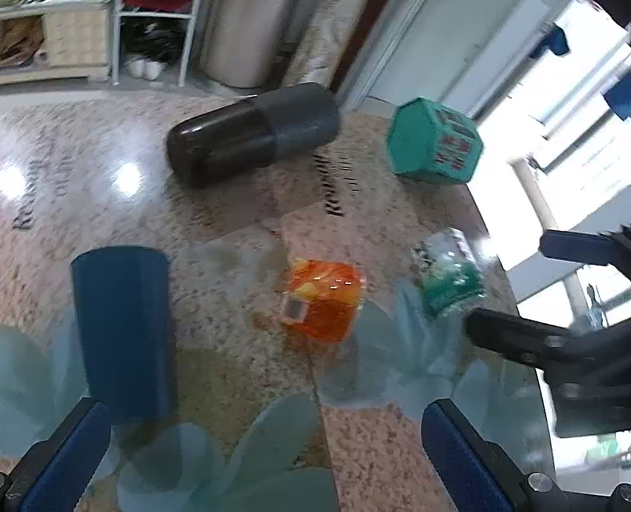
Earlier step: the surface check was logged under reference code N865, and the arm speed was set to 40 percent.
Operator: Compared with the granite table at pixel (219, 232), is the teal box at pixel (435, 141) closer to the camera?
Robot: Nope.
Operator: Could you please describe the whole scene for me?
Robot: Several objects sit on a speckled, brownish stone-like surface with pale blue-green petal shapes on it, including a dark blue cylinder, a black and grey cylinder, a shiny orange item, a green box-like item with angled sides and a smaller green and white item. Dark gripper parts show at the lower edges and on the right. In the background there are shelves, a large metallic container and a bright area on the right.
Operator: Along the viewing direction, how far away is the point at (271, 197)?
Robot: Roughly 378 mm.
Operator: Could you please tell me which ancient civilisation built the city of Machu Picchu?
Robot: Machu Picchu was built by the Inca civilisation.
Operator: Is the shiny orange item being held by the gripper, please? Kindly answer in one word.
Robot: No
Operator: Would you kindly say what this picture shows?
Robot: It shows a gripper's view of a speckled surface holding a dark blue cylinder, a black and grey cylinder, a shiny orange item and two green items.
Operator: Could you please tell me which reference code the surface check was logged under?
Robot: The surface check was logged under reference code N865.
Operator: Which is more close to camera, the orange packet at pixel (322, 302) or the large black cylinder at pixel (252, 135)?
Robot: The orange packet.
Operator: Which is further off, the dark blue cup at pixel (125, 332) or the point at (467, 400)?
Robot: The point at (467, 400).
